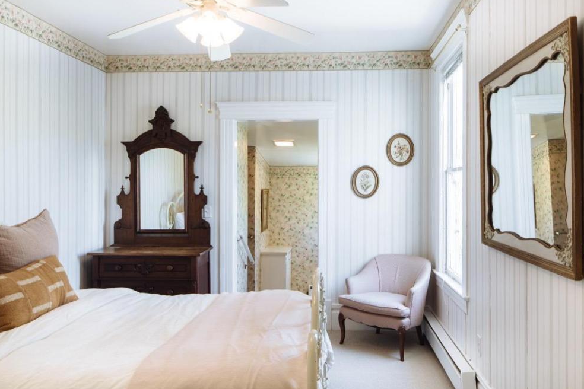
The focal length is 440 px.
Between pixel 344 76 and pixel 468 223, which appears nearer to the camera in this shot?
pixel 468 223

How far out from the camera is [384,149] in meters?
4.21

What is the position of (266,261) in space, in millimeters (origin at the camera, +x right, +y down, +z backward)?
(-357, 956, -6316)

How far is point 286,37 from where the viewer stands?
100 inches

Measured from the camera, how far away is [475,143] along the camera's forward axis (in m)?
2.77

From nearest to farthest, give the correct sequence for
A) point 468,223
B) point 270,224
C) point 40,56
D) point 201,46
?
1. point 468,223
2. point 40,56
3. point 201,46
4. point 270,224

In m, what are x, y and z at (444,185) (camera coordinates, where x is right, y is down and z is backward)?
(1.31, -0.07, -3.75)

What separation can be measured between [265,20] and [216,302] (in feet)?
5.68

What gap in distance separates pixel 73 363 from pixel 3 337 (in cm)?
52

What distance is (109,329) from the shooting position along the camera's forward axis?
227cm

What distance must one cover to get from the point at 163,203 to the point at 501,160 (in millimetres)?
3062

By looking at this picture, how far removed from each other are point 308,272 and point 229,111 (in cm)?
398

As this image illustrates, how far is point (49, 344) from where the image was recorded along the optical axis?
6.67 ft

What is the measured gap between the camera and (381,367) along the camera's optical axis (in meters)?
3.33

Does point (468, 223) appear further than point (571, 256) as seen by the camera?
Yes

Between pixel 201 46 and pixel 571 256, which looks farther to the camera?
pixel 201 46

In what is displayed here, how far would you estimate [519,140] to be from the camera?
1983mm

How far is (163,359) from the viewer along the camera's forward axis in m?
1.87

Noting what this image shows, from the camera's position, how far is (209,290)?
14.0 feet

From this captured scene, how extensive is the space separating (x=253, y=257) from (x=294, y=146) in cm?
178

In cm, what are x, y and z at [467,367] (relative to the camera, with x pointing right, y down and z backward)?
(112, 111, -277)

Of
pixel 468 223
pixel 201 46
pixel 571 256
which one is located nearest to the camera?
pixel 571 256

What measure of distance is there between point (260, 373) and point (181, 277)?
2.23m
